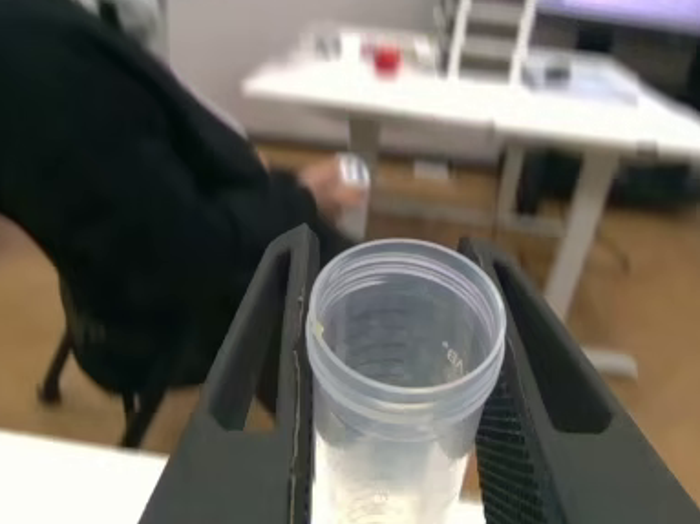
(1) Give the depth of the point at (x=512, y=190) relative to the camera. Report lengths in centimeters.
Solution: 254.1
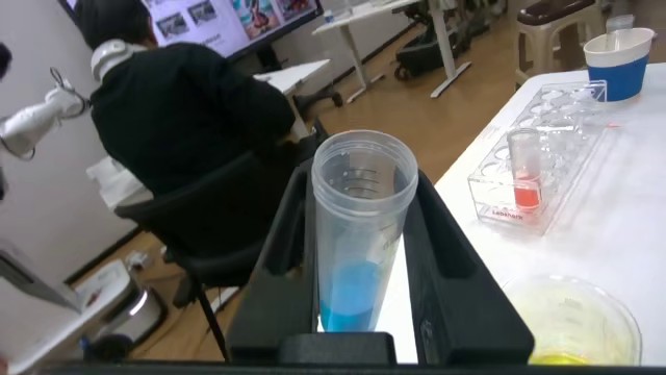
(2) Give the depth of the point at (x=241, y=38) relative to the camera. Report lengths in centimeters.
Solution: 275.4
